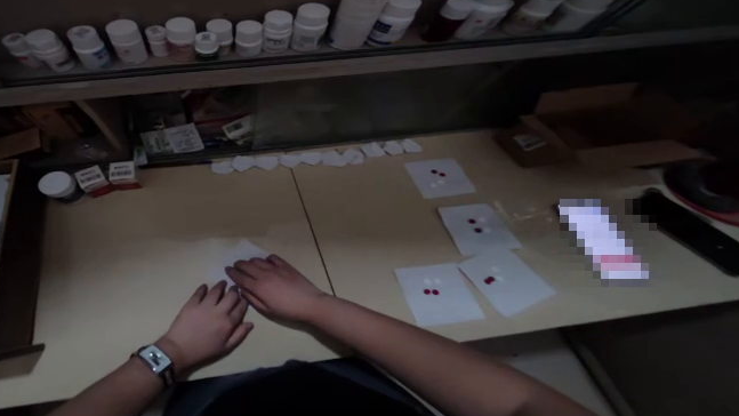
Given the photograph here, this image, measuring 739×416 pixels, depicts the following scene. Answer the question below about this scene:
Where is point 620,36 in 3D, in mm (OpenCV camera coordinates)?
(305, -289, 538)

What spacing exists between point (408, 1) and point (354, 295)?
54.8 cm

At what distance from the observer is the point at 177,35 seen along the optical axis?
31.0 cm

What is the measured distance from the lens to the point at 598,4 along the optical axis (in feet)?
1.667

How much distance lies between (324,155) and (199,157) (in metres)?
0.242

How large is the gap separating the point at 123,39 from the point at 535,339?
5.711ft

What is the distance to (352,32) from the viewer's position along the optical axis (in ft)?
1.344

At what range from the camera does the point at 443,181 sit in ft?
2.544

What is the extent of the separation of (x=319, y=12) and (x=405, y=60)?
0.137 meters

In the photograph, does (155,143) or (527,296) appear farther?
(527,296)

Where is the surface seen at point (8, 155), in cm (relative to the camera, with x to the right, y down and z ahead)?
(-64.6, -9.6, 49.4)

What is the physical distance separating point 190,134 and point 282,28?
34.7cm

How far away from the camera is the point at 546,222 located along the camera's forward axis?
2.641 feet

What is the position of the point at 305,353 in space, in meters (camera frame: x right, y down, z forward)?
(-0.167, 0.447, 1.023)

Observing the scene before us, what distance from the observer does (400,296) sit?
680mm

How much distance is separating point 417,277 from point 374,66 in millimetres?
442

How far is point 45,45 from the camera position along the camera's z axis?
10.23 inches

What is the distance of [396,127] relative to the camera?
30.78 inches

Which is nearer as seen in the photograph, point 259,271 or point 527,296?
point 259,271

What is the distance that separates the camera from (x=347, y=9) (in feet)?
1.209
